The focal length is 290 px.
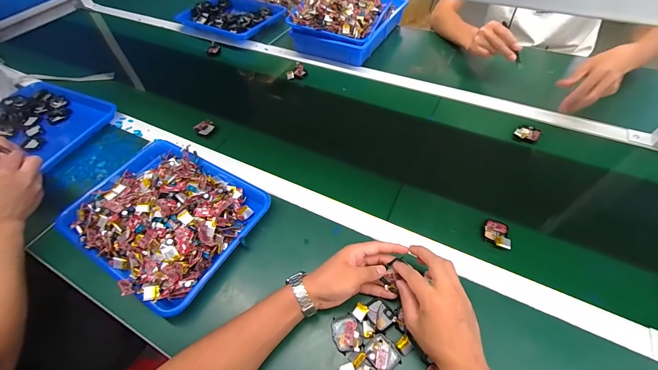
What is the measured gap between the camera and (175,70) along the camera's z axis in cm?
159.9

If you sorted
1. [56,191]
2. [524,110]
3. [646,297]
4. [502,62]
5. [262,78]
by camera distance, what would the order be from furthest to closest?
1. [262,78]
2. [502,62]
3. [524,110]
4. [56,191]
5. [646,297]

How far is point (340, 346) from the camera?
15.71 inches

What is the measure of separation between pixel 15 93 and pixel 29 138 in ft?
0.668

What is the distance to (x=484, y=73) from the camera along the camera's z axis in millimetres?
949

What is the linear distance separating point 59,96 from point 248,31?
1.766 feet

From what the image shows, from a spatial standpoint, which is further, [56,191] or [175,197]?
[56,191]

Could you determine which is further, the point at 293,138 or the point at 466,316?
the point at 293,138

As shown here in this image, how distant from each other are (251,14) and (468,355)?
105.8 centimetres

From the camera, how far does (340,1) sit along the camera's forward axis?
0.831 m

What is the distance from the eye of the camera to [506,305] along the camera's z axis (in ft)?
1.354

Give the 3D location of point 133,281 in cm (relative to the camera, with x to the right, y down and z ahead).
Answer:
(-29.5, 14.6, 43.8)

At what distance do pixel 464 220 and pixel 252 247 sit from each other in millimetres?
365

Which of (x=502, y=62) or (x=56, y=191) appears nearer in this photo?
(x=56, y=191)

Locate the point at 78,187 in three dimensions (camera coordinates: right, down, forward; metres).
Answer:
(-0.516, 0.005, 0.595)

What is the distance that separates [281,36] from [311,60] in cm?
13.9

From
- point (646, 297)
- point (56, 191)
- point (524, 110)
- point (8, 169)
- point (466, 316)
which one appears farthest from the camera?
point (524, 110)

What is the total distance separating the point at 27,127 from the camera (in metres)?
0.700

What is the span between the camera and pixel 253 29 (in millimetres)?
899

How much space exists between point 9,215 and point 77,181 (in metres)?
0.138

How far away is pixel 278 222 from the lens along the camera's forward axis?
1.677 feet

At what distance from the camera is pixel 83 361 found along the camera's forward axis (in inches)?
22.21

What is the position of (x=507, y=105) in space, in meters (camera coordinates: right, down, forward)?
(0.415, -0.185, 0.674)
